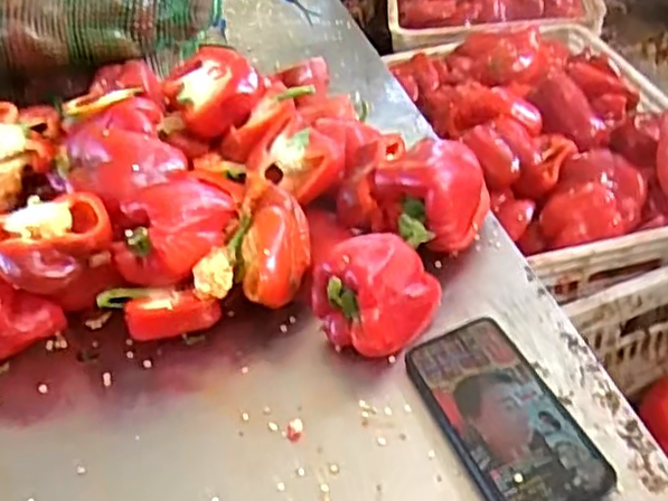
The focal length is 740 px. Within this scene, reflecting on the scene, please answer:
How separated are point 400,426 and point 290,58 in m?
0.604

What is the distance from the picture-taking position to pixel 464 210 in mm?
622

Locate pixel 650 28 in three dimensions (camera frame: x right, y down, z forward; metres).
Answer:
(0.715, -0.502, 1.639)

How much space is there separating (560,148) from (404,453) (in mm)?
496

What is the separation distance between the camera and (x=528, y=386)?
0.507m

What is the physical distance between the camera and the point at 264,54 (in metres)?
0.970

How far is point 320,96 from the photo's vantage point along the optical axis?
811 mm

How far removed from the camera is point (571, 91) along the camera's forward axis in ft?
3.036

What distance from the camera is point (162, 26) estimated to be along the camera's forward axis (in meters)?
0.805

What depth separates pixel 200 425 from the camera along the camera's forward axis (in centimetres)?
53.8

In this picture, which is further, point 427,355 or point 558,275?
point 558,275

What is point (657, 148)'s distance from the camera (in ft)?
2.769

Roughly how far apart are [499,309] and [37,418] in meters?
0.368

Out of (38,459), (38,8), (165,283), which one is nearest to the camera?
(38,459)

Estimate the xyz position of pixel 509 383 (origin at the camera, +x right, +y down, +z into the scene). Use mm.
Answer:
(123, 93, 510)

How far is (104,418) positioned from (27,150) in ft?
1.060

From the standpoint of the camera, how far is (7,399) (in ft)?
1.908

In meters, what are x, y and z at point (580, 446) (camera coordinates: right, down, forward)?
(0.157, 0.125, 0.465)

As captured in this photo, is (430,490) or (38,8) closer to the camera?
(430,490)

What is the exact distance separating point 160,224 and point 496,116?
0.481 metres

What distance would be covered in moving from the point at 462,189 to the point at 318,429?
23.5 centimetres

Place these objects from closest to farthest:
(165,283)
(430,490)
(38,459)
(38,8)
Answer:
(430,490)
(38,459)
(165,283)
(38,8)
